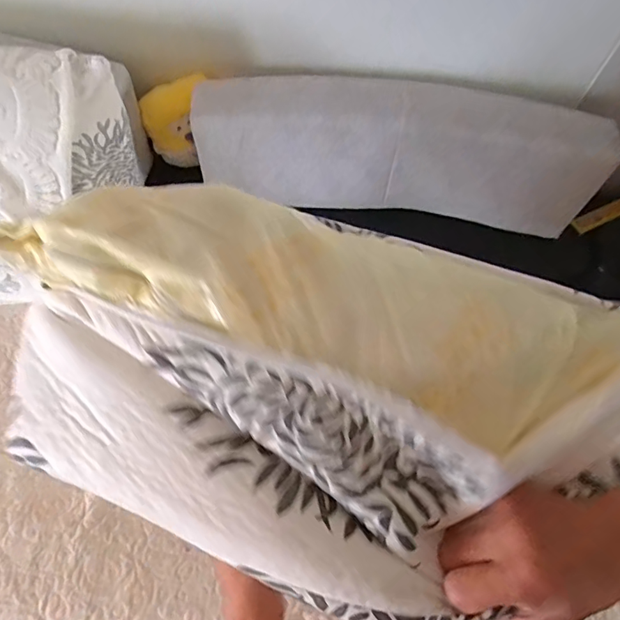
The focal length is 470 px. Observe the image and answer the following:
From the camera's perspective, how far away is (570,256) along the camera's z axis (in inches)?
38.92

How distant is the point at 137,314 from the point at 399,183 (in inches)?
27.69

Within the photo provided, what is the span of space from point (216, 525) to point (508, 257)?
0.91 metres

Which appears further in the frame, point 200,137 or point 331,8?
point 331,8

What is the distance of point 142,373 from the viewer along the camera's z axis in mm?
303

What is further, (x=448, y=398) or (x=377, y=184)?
(x=377, y=184)

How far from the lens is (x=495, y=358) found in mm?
337

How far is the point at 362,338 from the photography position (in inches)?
12.40

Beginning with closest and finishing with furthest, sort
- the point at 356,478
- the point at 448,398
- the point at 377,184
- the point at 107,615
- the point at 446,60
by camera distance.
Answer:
1. the point at 356,478
2. the point at 448,398
3. the point at 107,615
4. the point at 377,184
5. the point at 446,60

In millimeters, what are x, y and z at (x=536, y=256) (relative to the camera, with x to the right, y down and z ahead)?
(474, -112, 997)

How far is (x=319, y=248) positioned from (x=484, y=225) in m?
0.74

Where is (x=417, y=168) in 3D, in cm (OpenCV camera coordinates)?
(19.6, -25.9, 87.1)

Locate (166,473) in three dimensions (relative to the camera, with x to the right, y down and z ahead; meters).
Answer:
(-0.089, 0.101, 0.290)

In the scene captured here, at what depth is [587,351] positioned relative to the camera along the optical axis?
37.7 centimetres

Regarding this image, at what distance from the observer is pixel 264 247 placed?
32.4 centimetres

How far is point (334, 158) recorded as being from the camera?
869 mm

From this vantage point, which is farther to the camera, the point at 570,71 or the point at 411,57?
the point at 411,57

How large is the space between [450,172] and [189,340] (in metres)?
0.72

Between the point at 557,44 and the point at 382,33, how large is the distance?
457mm

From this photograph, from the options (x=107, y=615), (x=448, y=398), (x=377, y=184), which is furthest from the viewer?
(x=377, y=184)

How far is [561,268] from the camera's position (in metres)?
1.00

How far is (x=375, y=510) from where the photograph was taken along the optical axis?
0.930 feet

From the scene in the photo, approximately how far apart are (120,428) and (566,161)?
828 mm
